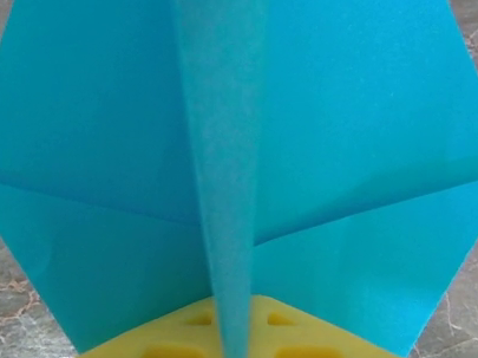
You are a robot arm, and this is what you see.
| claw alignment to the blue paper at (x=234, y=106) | Left: 0.2 centimeters; up: 4.0 centimeters |
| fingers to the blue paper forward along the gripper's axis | 1.5 centimeters |
